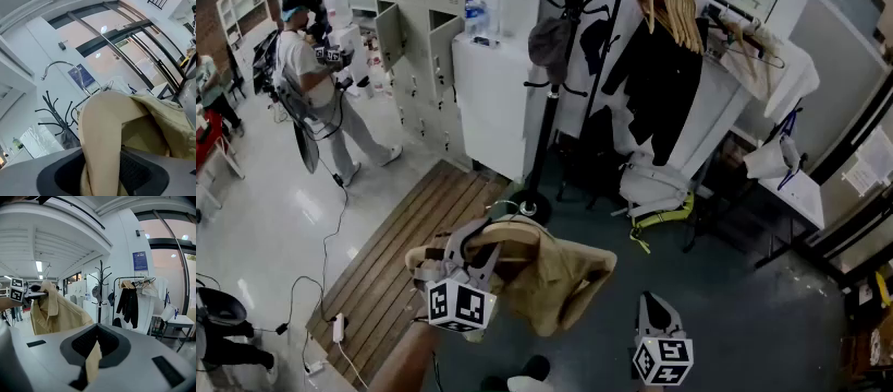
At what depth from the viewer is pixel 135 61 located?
2.215 metres

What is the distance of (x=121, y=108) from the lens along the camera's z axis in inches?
4.54

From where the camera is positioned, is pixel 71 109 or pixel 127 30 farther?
pixel 127 30

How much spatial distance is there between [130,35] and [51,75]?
8.460ft

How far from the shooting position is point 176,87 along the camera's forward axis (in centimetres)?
217.0

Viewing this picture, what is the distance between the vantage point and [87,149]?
3.24 inches

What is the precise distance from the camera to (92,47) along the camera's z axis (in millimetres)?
2092

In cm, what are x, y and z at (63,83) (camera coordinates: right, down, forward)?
(-60.2, -26.1, 152.7)

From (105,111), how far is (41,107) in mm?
1632

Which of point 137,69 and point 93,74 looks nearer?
point 93,74

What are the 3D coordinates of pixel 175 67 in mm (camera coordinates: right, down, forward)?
(2636, -1089, 2425)

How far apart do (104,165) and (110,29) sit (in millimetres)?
3120

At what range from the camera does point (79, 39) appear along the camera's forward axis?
2145mm

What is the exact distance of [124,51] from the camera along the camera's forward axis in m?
2.251

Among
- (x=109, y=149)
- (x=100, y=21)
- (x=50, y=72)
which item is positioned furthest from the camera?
(x=100, y=21)

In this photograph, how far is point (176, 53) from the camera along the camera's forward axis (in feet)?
8.585

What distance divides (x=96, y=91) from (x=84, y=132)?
131.8 cm

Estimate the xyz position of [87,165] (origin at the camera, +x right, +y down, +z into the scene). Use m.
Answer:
(-0.011, 0.069, 0.078)

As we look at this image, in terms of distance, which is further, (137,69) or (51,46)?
(137,69)

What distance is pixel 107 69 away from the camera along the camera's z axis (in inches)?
81.53

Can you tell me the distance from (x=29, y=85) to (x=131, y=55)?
245.5 centimetres

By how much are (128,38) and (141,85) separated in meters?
1.556

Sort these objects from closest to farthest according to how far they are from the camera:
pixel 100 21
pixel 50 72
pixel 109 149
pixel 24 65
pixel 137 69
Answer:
pixel 109 149 → pixel 24 65 → pixel 50 72 → pixel 137 69 → pixel 100 21
